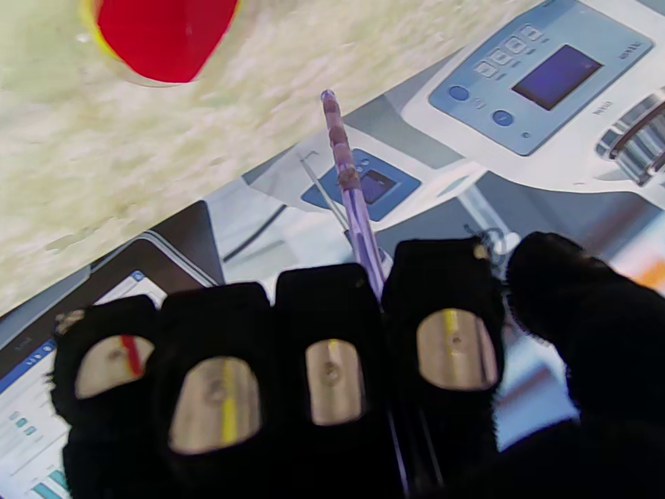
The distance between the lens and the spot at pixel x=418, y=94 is 21.1 inches.
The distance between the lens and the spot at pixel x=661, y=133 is 21.7 inches.
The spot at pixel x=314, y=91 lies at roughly 14.4 inches from the camera.
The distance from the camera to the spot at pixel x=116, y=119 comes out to 9.4 inches.
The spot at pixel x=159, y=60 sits 8.2 inches from the camera.
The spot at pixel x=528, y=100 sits 21.4 inches from the camera.
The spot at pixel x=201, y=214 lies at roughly 19.3 inches from the camera.
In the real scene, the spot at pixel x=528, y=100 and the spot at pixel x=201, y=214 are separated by 19.2 inches, point to point.
